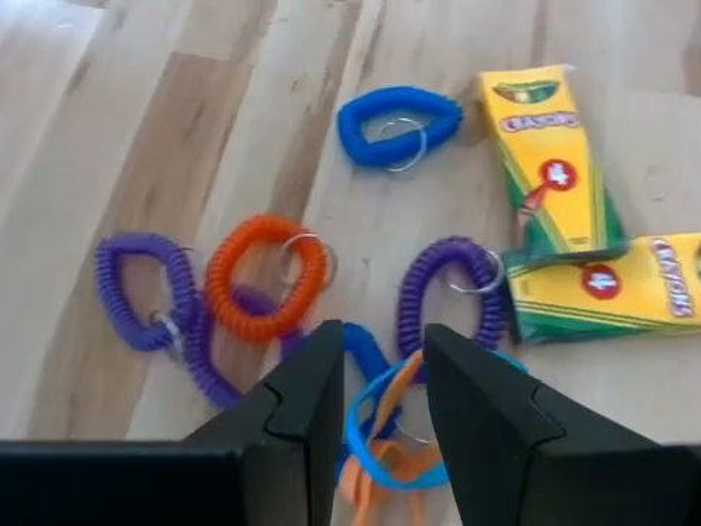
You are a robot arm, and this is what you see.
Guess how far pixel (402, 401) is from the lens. Depth: 18.3 centimetres.
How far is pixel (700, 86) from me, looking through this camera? Its depth is about 23.3 centimetres.
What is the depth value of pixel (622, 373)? Pixel (622, 373) sits about 18.8 centimetres away.
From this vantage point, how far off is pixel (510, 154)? Its depth is about 20.0 centimetres.
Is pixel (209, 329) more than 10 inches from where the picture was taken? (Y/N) N
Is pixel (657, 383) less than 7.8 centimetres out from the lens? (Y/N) N
